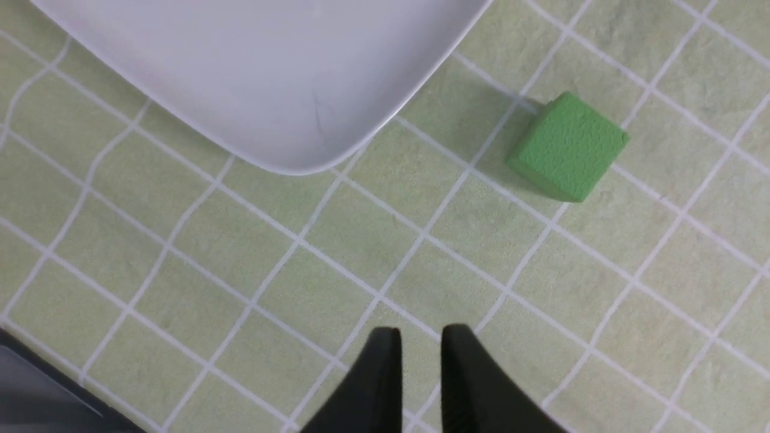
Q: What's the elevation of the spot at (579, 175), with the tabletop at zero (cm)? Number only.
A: 3.5
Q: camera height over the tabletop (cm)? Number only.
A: 26.8
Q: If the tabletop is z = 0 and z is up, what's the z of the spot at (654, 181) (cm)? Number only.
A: 0.0
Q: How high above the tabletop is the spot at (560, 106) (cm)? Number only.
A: 3.5
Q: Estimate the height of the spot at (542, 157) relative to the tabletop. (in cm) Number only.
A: 3.5
